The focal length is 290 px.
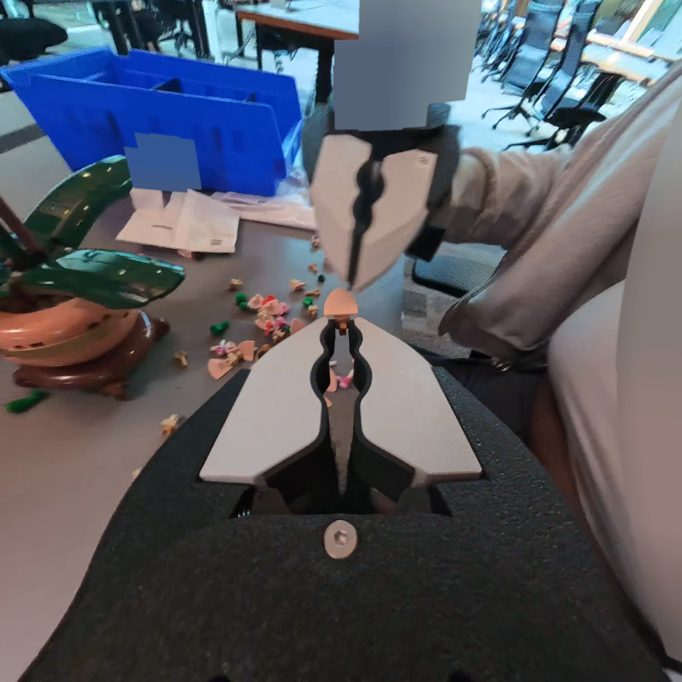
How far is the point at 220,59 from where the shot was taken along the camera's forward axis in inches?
130.06

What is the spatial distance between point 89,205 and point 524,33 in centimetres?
475.1

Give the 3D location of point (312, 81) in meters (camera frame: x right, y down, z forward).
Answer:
(-0.358, -3.212, 3.542)

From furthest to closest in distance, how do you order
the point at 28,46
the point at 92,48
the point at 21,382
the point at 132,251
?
the point at 28,46 → the point at 92,48 → the point at 132,251 → the point at 21,382

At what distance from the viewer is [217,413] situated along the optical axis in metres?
0.079

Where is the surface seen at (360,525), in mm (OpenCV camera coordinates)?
(3, 33, 52)

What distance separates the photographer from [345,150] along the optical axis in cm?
15.3

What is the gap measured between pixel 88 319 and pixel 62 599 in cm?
14.0

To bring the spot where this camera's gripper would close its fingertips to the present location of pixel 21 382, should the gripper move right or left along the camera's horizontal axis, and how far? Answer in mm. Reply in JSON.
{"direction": "left", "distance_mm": 212}

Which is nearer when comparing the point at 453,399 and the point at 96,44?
the point at 453,399

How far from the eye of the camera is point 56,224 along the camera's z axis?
0.537 ft

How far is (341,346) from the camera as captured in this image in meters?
0.258

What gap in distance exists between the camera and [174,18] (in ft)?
8.764

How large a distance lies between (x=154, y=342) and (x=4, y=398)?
93 mm

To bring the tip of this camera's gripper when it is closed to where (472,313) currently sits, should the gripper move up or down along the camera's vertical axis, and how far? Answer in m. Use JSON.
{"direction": "up", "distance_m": 0.023}

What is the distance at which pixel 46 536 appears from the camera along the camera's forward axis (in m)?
0.153

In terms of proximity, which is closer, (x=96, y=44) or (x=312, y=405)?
(x=312, y=405)

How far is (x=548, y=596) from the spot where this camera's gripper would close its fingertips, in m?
0.116

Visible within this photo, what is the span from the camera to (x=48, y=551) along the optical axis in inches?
5.87

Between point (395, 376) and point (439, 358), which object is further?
point (439, 358)

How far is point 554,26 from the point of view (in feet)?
8.745

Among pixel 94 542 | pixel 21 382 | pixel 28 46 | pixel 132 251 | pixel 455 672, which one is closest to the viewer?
pixel 455 672

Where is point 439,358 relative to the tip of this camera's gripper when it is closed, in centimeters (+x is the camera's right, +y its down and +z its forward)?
(14.3, 3.4, 27.2)

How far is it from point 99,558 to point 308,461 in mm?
41

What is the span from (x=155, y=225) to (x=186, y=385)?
19.7 centimetres

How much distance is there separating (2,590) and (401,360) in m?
0.221

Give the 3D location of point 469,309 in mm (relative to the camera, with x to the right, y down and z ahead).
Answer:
(151, -37, 336)
